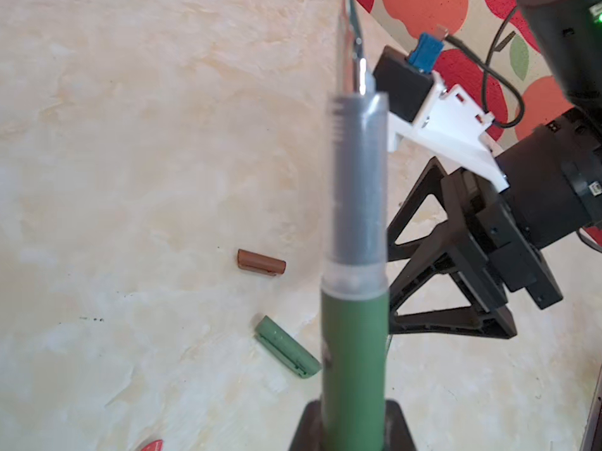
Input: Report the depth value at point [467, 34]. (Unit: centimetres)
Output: 67.9 centimetres.
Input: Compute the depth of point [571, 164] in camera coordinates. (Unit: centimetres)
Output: 19.0 centimetres, roughly.
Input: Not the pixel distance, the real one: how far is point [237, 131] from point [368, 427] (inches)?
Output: I get 16.0 inches.
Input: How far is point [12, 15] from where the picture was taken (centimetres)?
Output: Approximately 42.5 centimetres.
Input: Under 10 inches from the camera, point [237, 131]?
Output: No
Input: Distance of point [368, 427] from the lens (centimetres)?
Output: The camera is 7.5 centimetres from point [368, 427].
